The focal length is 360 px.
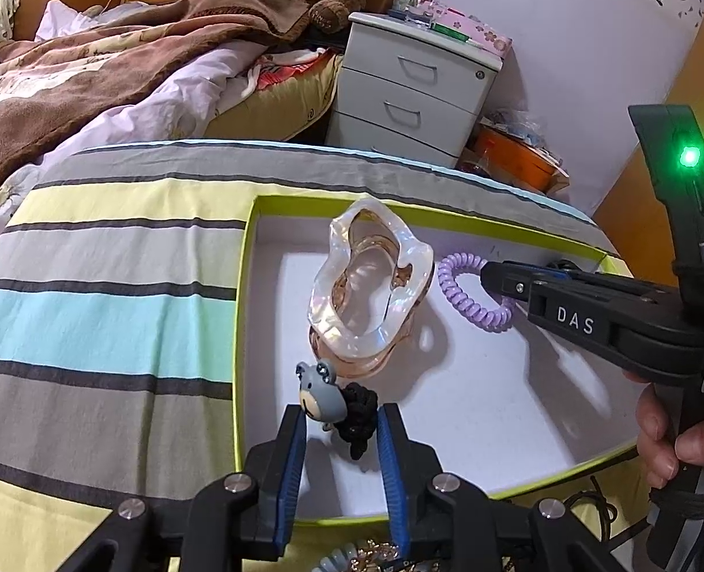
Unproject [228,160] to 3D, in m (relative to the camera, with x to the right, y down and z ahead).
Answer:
(-0.091, -0.096, 0.244)

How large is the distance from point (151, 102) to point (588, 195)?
146.7cm

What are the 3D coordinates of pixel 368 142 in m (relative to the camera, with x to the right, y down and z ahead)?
(0.050, -0.412, 0.960)

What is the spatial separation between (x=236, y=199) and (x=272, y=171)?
0.043 m

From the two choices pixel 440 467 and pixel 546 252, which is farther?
pixel 546 252

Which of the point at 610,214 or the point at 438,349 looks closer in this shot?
the point at 438,349

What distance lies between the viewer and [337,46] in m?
0.845

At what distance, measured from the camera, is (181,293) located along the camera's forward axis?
0.523ft

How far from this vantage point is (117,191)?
199mm

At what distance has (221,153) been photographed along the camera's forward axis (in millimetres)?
249

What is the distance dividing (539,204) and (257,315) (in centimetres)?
31.4

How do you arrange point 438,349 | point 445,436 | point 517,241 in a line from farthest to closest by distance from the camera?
1. point 517,241
2. point 438,349
3. point 445,436

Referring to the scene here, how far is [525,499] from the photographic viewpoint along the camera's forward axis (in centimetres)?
13.0

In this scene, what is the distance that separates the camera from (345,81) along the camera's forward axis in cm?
85.3

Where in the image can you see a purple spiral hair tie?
[462, 301]

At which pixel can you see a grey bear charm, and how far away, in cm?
[339,400], 11.1 cm

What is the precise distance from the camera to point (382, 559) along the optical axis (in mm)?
90

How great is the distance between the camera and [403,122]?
88.4 cm

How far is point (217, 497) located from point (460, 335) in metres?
0.148
